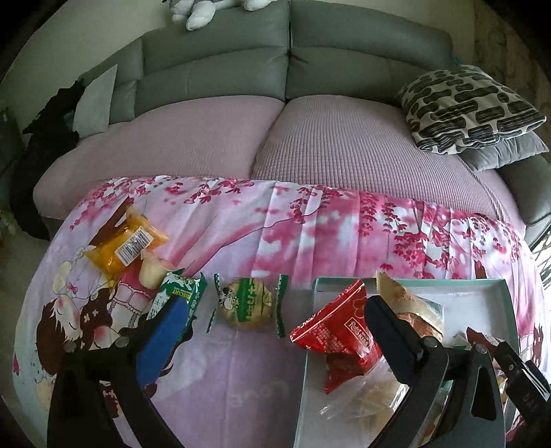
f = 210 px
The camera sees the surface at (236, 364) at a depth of 17 cm.
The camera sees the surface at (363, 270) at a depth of 22 cm.
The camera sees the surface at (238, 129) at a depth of 49 cm.
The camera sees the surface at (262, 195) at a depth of 30 cm.
